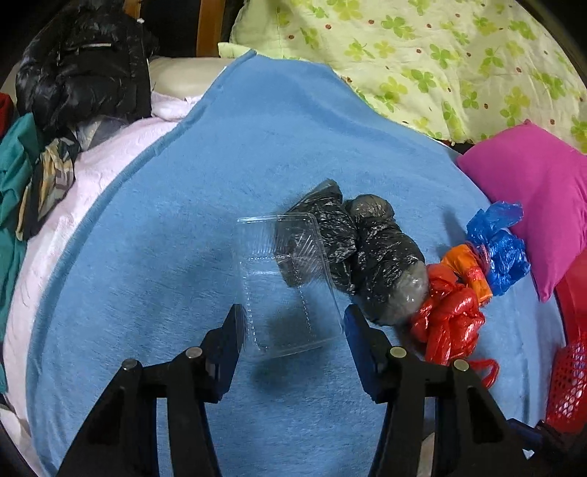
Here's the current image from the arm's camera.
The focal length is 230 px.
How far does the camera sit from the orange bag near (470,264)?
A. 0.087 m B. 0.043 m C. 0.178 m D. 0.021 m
C

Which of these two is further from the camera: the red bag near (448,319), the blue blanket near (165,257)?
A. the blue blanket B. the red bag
A

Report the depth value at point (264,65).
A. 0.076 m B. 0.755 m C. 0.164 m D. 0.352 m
D

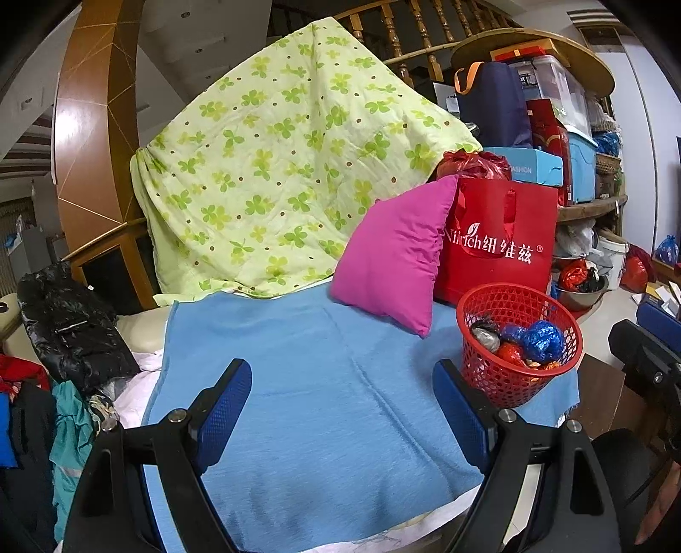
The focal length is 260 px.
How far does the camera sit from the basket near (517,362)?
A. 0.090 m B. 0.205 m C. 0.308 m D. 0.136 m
C

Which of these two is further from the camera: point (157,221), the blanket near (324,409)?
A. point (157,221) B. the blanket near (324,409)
A

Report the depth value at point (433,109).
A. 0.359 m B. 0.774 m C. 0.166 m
B

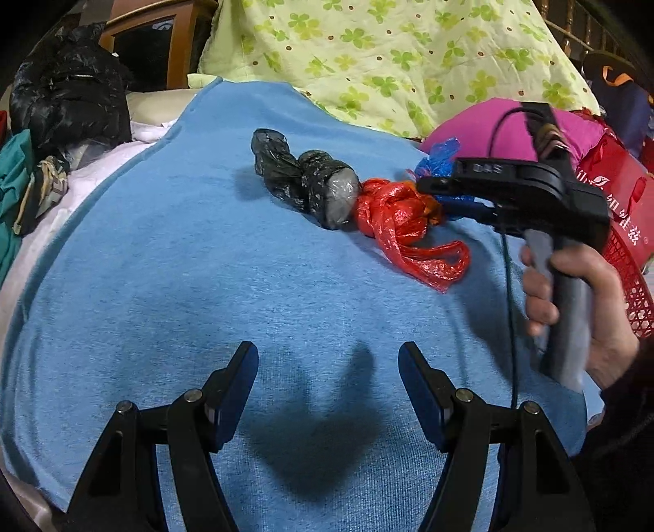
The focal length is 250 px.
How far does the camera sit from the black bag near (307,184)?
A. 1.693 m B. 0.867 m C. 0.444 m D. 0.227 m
D

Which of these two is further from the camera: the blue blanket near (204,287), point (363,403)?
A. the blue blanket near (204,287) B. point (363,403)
A

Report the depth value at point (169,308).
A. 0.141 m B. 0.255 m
A

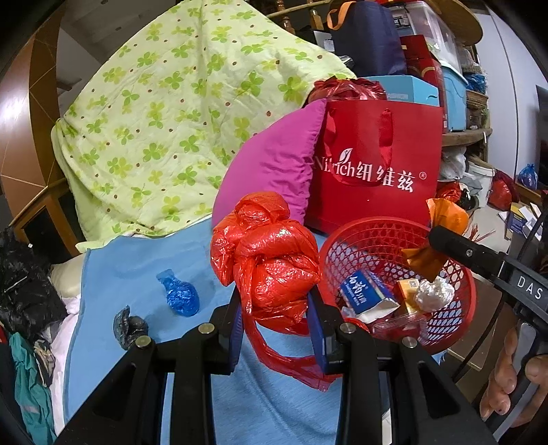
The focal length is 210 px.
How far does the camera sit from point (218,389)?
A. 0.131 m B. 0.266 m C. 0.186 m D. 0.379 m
B

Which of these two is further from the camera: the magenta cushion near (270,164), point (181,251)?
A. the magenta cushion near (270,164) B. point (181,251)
B

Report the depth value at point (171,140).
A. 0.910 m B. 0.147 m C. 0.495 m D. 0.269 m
A

